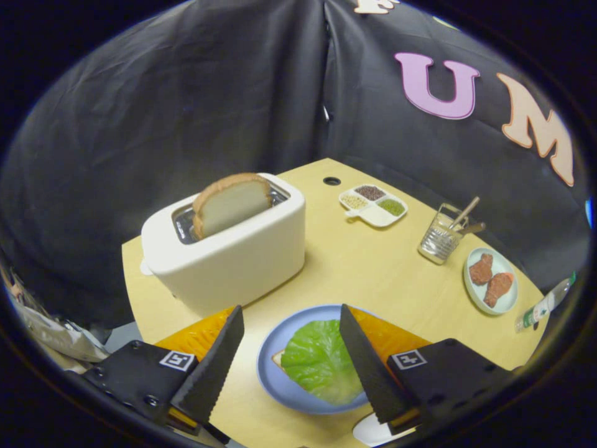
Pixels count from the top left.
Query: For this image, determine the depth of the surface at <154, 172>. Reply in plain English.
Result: It's about 0.498m away.
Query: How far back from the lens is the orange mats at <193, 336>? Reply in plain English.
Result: The orange mats at <193, 336> sits about 0.086m away.
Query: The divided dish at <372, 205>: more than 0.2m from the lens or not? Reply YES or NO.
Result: YES
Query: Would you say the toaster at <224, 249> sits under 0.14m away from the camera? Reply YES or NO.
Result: NO
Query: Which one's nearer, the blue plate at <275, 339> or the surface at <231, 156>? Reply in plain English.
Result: Pretty sure it's the blue plate at <275, 339>.
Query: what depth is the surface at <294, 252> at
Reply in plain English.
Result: It's about 0.302m away.
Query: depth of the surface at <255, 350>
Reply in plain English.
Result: About 0.245m.
